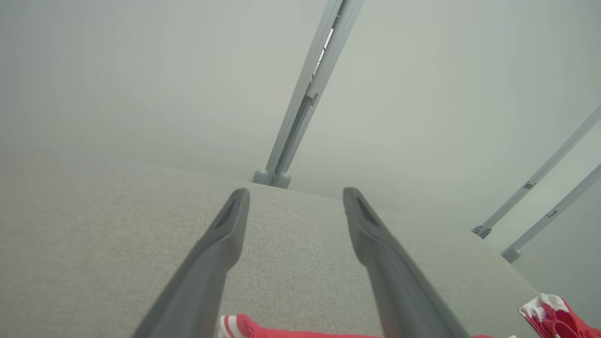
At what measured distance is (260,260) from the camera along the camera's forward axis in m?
0.29

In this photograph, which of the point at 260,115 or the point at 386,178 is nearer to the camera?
the point at 260,115

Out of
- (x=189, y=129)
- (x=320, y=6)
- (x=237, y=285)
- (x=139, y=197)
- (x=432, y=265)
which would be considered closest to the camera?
(x=237, y=285)

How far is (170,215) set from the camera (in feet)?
0.98

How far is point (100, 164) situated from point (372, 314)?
428 mm

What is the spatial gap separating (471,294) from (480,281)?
0.08m

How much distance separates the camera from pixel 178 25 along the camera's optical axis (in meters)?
0.51

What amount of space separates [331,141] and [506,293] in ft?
1.80

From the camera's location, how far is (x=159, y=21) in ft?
1.64

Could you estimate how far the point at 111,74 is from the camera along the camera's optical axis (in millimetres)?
536

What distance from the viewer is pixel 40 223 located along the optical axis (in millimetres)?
229

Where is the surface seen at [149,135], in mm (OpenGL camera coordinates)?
(-402, 90, -624)

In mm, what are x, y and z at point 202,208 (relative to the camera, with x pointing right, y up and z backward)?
(-139, -57, -332)

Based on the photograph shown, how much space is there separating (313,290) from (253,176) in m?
0.51

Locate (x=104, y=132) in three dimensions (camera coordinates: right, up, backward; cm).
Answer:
(-51.0, 9.4, -60.1)

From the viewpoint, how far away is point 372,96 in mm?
674

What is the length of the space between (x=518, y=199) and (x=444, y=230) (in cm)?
72.8

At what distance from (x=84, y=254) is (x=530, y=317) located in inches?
26.57

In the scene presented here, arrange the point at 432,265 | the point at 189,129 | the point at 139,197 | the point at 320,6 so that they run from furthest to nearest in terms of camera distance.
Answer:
the point at 189,129 → the point at 320,6 → the point at 432,265 → the point at 139,197

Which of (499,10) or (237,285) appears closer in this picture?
(237,285)

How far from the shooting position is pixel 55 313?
0.17 metres

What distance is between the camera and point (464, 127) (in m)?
0.77

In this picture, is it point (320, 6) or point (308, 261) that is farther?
point (320, 6)
